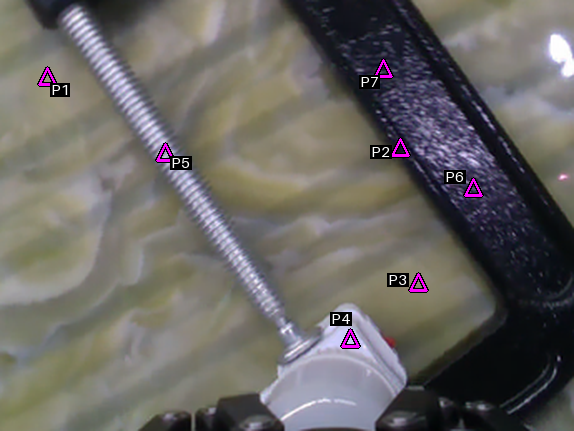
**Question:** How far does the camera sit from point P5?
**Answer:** roughly 0.314 m

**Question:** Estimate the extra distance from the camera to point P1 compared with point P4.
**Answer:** roughly 0.086 m

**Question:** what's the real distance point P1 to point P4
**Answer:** roughly 0.189 m

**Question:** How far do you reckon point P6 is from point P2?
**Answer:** roughly 0.036 m

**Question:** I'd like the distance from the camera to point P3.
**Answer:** roughly 0.341 m

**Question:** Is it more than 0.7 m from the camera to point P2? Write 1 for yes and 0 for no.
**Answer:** 0

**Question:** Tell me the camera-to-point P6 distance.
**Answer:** roughly 0.318 m

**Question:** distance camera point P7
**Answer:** roughly 0.318 m

